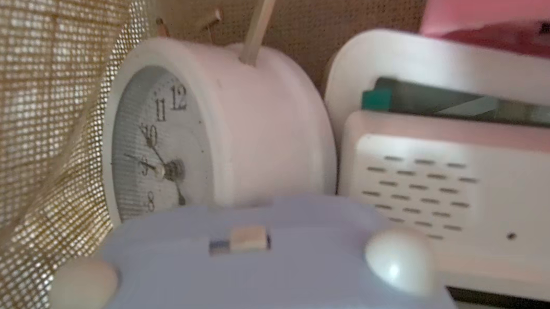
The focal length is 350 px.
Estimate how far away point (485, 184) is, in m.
0.09
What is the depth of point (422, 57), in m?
0.10
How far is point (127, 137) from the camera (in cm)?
11.9
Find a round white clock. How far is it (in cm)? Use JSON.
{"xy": [218, 132], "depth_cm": 8.7}
